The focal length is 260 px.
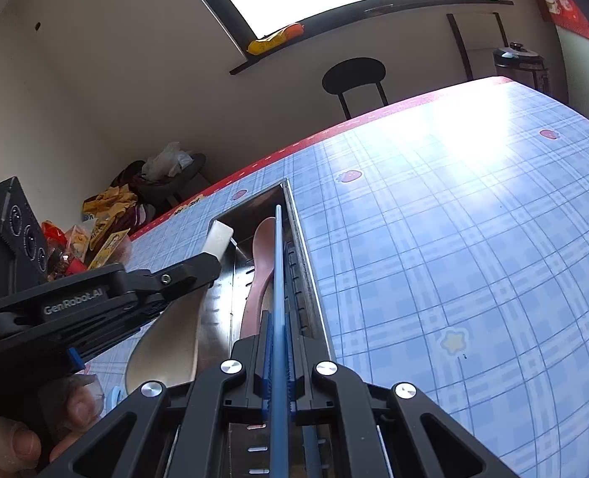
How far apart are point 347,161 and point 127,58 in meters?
1.237

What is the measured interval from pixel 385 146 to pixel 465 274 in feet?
0.673

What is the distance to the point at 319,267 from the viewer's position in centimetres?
20.8

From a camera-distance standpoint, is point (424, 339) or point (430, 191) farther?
point (430, 191)

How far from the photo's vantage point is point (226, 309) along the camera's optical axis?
0.699ft

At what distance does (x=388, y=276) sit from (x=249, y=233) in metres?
0.161

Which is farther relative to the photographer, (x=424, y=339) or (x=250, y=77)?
(x=250, y=77)

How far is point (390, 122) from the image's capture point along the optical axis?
33.6cm

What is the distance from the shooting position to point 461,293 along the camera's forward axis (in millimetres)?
134

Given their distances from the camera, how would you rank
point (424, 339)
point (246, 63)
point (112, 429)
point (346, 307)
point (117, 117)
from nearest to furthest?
1. point (112, 429)
2. point (424, 339)
3. point (346, 307)
4. point (246, 63)
5. point (117, 117)

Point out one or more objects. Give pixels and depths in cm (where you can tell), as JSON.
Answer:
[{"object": "tray", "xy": [312, 283], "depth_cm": 14.5}, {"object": "blue chopstick", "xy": [277, 274]}]

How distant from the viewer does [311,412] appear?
64 mm

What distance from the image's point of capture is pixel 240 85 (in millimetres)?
955

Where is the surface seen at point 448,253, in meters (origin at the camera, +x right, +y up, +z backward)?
(0.109, -0.009, -0.159)

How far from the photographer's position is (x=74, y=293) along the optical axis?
71 millimetres

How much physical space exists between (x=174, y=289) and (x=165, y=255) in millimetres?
288

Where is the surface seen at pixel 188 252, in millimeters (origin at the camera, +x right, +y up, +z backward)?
(-148, -18, -340)

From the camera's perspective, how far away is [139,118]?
39.33 inches
